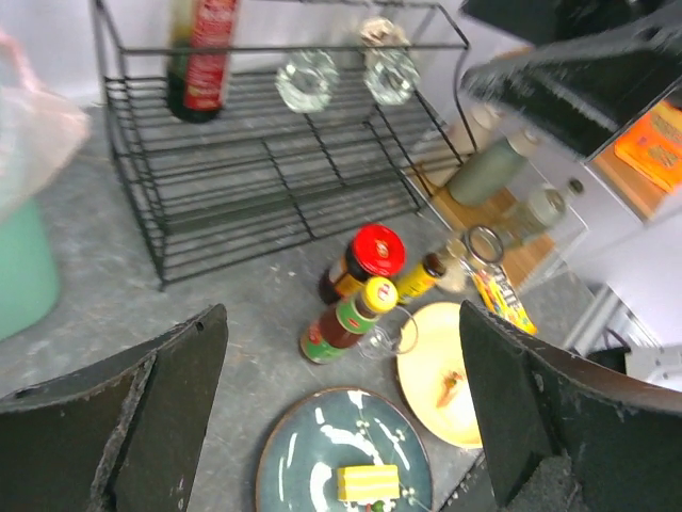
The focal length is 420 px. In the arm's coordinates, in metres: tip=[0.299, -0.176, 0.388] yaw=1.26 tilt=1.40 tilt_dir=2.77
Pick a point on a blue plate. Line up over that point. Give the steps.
Blue plate: pixel (342, 427)
Spot straight below the gripper: (224, 435)
Gap right in the image ≈ 0.136 m
Gap up in the image ≈ 0.014 m
Image right, in the arm's axes = (cos(yaw), sin(yaw)) = (cos(1.26), sin(1.26)) = (0.306, 0.952)
Image up, in the arm's axes = (-sin(yaw), cos(yaw)) = (-0.952, 0.306)
Move = gap right × image right + gap up × image up = 0.136 × (0.306, 0.952) + 0.014 × (-0.952, 0.306) = (0.028, 0.134) m
Goal = tip + move = (0.299, -0.176) + (0.028, 0.134) = (0.327, -0.042) m
Distance to move = √(0.028² + 0.134²) = 0.137 m
Already lined up (within 0.02 m)? 0.137 ≥ 0.02, so no
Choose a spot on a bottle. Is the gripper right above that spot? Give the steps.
Bottle: pixel (352, 317)
Spot straight below the gripper: (224, 435)
Gap right in the image ≈ 0.096 m
Gap up in the image ≈ 0.099 m
Image right, in the arm's axes = (cos(yaw), sin(yaw)) = (cos(1.26), sin(1.26)) = (0.306, 0.952)
Image up, in the arm's axes = (-sin(yaw), cos(yaw)) = (-0.952, 0.306)
Move = gap right × image right + gap up × image up = 0.096 × (0.306, 0.952) + 0.099 × (-0.952, 0.306) = (-0.065, 0.122) m
Goal = tip + move = (0.299, -0.176) + (-0.065, 0.122) = (0.234, -0.054) m
Distance to move = √((-0.065)² + 0.122²) = 0.138 m
Lined up (within 0.02 m)? 0.138 ≥ 0.02, so no
